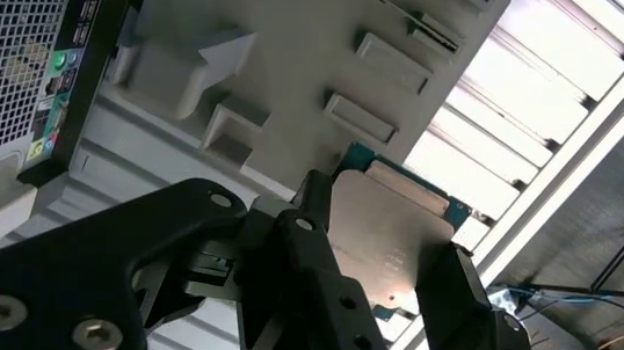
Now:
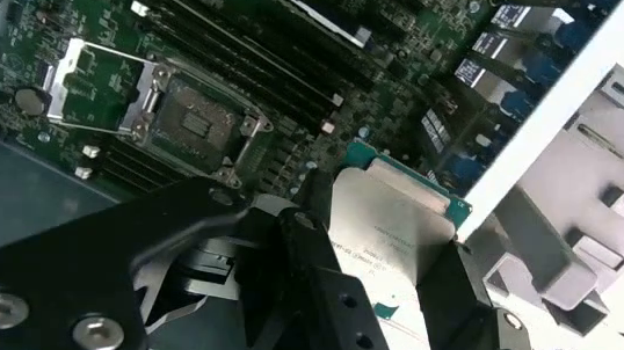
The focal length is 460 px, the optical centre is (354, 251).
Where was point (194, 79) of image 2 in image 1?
out of view
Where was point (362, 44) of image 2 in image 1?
out of view
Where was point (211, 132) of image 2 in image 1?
out of view
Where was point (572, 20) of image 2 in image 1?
out of view
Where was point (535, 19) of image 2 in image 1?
out of view
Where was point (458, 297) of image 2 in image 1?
on the gripper
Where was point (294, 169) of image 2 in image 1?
out of view
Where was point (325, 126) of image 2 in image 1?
out of view
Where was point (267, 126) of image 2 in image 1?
out of view
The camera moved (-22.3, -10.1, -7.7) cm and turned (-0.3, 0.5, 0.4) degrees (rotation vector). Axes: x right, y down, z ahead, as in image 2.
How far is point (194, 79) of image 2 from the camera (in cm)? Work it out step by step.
Match in image 1: out of view, so can't triangulate
Depth by eye ≈ 34.1 cm
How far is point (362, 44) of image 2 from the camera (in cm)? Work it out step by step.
Match in image 1: out of view, so can't triangulate
Depth by eye ≈ 27.2 cm
